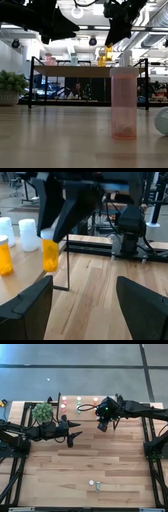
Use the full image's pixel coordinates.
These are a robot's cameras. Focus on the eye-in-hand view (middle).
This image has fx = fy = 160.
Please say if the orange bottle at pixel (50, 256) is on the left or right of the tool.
left

